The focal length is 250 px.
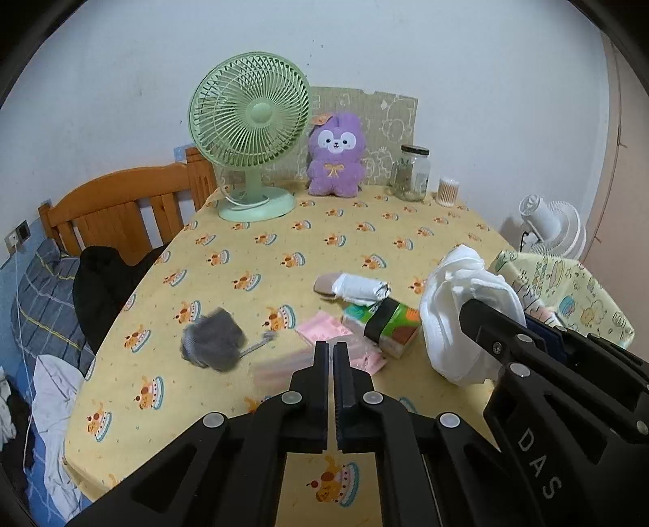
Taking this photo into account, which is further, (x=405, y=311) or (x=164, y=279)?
(x=164, y=279)

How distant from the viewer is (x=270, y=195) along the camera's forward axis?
521mm

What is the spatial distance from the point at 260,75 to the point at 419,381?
1.528 ft

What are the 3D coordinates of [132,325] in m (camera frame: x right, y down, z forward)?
(-0.247, 0.053, 0.244)

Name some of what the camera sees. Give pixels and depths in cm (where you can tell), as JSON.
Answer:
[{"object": "green fan", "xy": [249, 142], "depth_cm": 33.7}, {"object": "grey sock ball", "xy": [213, 338], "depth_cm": 20.6}, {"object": "wooden bedframe", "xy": [121, 211], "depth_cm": 60.1}, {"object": "glass jar", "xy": [413, 172]}, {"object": "green tissue pack", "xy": [389, 324], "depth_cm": 23.9}, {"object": "purple plush", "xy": [334, 156], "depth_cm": 52.5}]

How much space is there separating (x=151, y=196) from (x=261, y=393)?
726 millimetres

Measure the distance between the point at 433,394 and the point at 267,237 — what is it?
0.343 metres

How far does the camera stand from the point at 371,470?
149mm

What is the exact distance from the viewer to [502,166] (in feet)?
2.034

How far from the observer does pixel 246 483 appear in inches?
1.65

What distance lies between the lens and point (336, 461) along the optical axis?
15.5 centimetres

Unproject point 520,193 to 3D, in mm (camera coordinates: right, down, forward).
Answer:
(720, -335, 679)

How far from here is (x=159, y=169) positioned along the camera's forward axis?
549 millimetres

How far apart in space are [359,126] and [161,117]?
22.13 inches

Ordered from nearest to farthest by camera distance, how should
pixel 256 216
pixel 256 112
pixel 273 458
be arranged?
pixel 273 458
pixel 256 112
pixel 256 216

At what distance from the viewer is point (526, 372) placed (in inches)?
2.00

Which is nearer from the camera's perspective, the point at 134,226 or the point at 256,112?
the point at 256,112

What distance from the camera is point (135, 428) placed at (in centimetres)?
14.9
